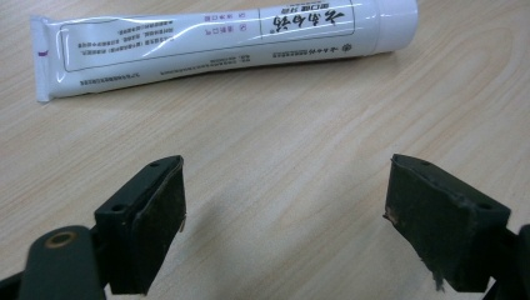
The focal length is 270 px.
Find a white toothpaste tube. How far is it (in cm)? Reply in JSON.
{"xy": [219, 40], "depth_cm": 13.2}
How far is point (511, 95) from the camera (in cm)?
13.7
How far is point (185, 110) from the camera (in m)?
0.140
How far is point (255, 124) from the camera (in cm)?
13.5
